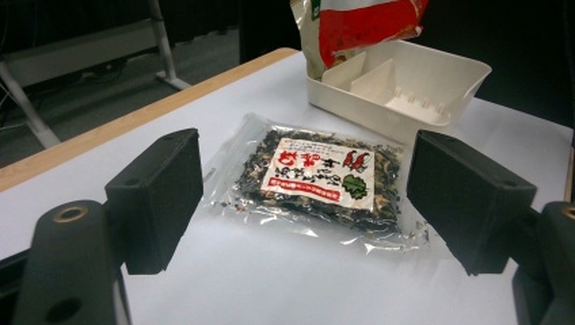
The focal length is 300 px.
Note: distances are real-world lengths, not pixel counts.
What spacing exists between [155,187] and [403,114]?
14.34 inches

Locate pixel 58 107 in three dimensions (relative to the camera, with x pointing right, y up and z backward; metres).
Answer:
(-1.302, 0.315, -1.661)

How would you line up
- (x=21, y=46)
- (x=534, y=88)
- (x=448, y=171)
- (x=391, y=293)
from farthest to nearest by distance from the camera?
(x=21, y=46), (x=534, y=88), (x=391, y=293), (x=448, y=171)

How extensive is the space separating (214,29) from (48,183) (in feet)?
8.53

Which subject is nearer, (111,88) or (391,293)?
(391,293)

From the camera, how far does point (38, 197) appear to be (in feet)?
1.07

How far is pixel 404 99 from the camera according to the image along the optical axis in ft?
1.64

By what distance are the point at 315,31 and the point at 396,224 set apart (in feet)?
0.97

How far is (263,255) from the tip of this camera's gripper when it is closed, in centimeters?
20.0

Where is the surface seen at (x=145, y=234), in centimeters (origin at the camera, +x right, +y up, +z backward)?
(-3.4, -1.7, -7.1)

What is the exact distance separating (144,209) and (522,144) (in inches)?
20.71

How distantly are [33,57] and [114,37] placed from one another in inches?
15.09

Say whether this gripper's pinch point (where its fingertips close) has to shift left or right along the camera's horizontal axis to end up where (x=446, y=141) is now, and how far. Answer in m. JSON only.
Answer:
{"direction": "right", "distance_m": 0.049}

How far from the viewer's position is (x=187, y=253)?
0.28 meters

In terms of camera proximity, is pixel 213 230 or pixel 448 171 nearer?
pixel 448 171

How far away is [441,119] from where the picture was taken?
45.8 centimetres

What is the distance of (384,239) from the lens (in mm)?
282

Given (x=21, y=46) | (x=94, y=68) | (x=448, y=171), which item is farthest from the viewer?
(x=94, y=68)

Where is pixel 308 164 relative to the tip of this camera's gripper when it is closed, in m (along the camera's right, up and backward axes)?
(0.020, -0.007, -0.239)

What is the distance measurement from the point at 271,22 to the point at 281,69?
39.15 inches

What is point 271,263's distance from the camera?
0.28 m

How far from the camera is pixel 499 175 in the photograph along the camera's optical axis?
78 millimetres

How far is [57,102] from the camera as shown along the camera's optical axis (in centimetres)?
170.1

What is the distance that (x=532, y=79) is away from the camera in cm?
48.7

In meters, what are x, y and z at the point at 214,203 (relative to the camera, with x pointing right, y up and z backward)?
(-0.077, -0.044, -0.313)

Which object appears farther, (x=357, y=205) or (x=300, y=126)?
(x=300, y=126)

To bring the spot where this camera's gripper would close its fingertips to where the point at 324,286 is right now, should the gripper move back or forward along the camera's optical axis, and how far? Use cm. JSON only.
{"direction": "forward", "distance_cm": 15.3}
